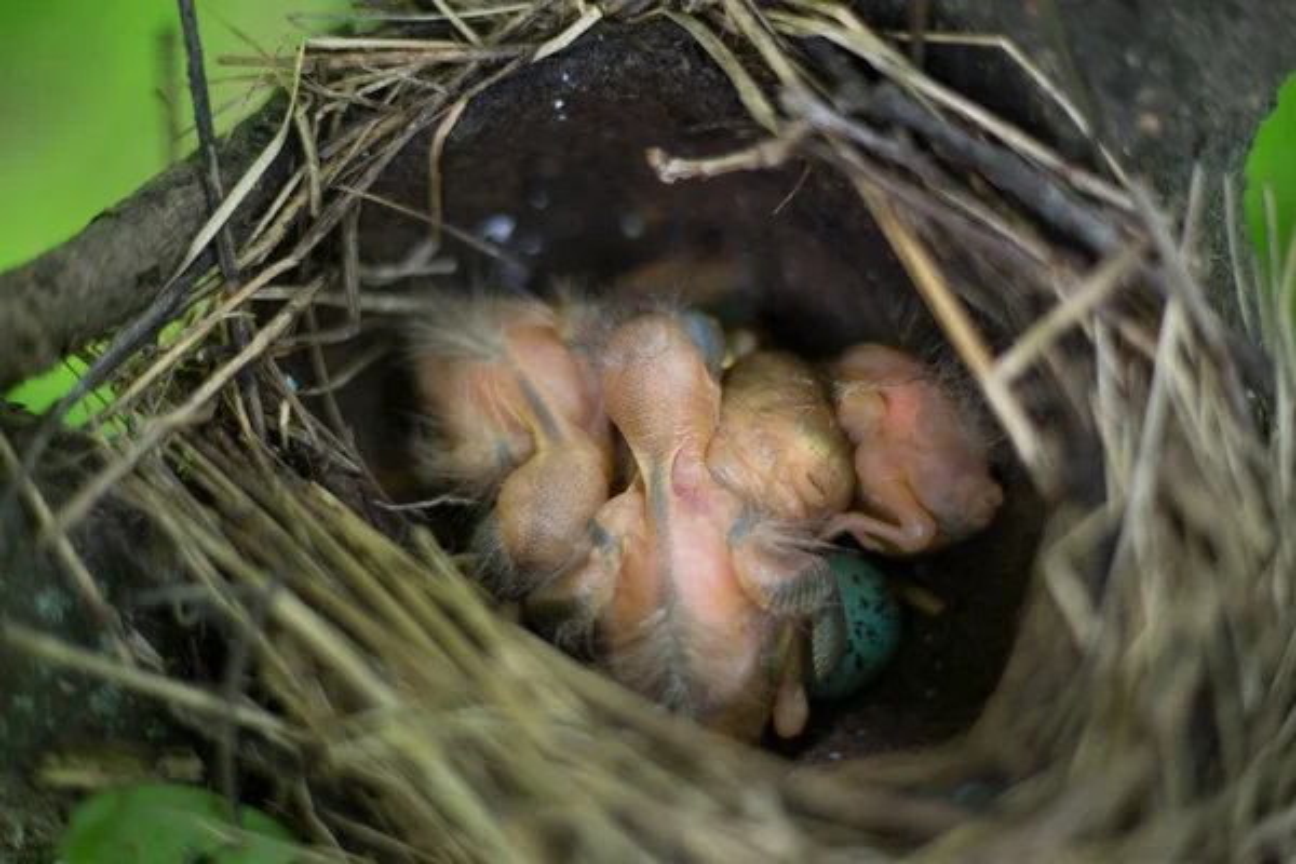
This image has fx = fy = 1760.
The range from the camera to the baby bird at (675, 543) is 27.8 centimeters.
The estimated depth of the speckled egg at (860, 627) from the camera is 28.8 centimeters.
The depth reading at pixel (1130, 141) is 25.4 centimeters.
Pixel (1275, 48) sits 24.3 centimeters from the camera.
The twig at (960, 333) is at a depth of 25.4 centimeters.
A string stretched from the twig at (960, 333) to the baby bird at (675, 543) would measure 5.7 centimeters.
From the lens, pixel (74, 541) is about 24.5 centimeters away.
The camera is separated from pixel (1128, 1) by 24.6 centimeters.
